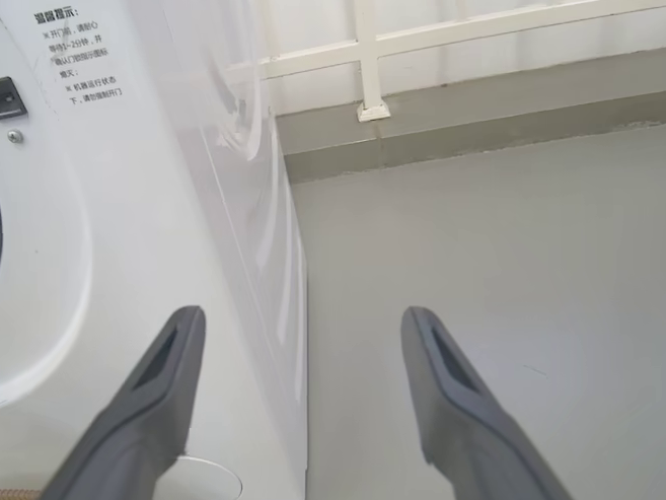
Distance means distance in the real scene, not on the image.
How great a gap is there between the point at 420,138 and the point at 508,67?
0.311 meters

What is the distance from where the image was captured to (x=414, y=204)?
93.9 centimetres

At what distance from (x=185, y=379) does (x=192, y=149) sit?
0.745 ft

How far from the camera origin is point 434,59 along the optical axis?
1119mm

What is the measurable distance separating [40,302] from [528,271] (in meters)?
0.643

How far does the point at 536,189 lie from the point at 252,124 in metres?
0.617

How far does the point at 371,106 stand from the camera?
41.14 inches

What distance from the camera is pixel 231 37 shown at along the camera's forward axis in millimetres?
436

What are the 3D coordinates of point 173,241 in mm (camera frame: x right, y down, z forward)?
(-98, -5, 303)

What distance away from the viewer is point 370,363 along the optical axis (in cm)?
65.6

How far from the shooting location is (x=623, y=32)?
1114 mm

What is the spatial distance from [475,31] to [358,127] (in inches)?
11.38

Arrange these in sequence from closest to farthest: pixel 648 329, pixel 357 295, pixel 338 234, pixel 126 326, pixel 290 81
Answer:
pixel 126 326
pixel 648 329
pixel 357 295
pixel 338 234
pixel 290 81

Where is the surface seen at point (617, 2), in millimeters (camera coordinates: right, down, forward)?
(549, -476, 974)

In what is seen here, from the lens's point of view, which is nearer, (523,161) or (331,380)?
(331,380)

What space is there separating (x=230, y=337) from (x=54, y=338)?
13.9cm

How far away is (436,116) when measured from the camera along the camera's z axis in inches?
41.53

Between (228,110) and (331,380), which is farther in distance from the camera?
(331,380)

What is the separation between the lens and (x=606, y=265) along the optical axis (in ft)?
2.415

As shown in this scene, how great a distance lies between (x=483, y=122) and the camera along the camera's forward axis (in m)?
1.012

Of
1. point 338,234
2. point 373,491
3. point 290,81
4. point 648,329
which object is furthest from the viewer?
point 290,81

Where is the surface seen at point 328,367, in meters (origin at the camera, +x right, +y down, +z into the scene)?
(-0.003, 0.155, 0.659)
